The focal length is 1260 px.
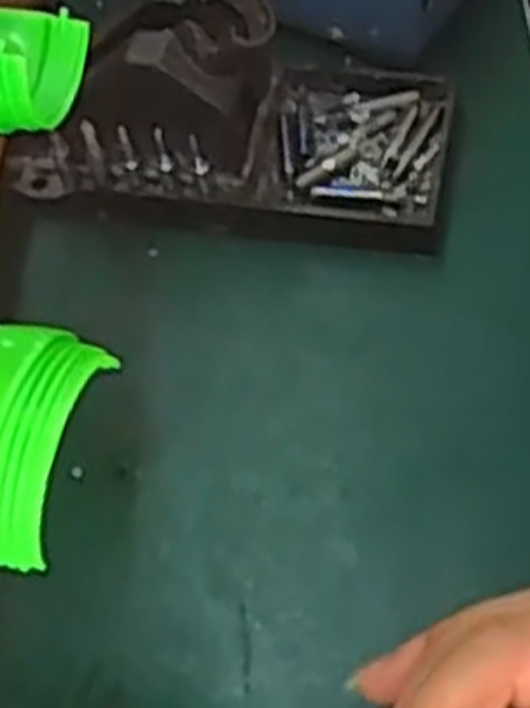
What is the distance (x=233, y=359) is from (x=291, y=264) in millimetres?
43

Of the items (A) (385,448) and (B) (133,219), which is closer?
(A) (385,448)

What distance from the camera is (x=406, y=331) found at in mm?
425

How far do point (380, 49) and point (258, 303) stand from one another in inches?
4.68

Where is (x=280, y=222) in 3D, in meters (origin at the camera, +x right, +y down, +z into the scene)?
(0.006, -0.046, 0.442)

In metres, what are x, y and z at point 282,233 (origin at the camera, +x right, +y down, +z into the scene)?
(0.006, -0.043, 0.446)

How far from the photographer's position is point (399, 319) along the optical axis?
1.407ft

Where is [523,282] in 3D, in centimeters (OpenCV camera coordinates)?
(8.9, -2.5, 42.7)

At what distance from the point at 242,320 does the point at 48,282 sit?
7.1cm

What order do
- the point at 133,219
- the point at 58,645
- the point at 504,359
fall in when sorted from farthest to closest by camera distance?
the point at 133,219
the point at 504,359
the point at 58,645

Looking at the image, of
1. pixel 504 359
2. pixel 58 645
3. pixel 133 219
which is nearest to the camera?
pixel 58 645

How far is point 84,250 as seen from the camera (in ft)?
1.497

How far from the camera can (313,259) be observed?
0.444 metres

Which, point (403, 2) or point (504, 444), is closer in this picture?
point (504, 444)

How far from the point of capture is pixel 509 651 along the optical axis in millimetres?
265

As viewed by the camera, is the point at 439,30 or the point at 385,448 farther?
the point at 439,30

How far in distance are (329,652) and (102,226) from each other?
180mm

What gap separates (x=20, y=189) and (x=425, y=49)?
16.0cm

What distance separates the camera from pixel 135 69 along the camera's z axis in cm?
41.1

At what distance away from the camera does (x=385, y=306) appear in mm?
431

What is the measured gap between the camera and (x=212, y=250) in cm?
45.2

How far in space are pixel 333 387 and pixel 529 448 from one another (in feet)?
0.220

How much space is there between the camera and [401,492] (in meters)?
0.390
